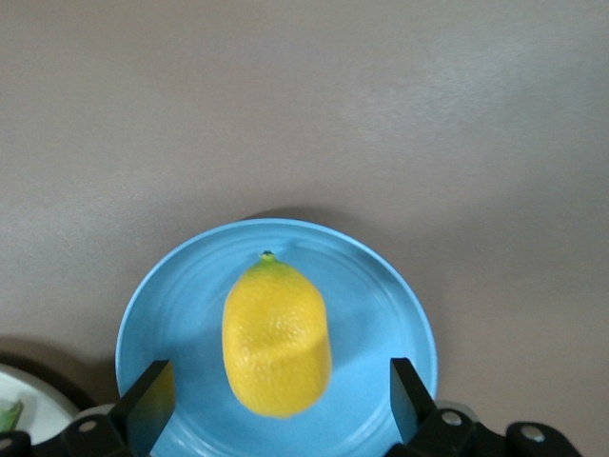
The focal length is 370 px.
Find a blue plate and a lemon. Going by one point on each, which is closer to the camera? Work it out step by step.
Blue plate: pixel (381, 305), depth: about 22.4 cm
Lemon: pixel (277, 337), depth: about 17.9 cm
Comparison: 17.9 < 22.4
Closer to the camera: lemon
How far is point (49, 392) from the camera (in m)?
0.245
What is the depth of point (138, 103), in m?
0.222
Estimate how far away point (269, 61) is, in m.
0.216
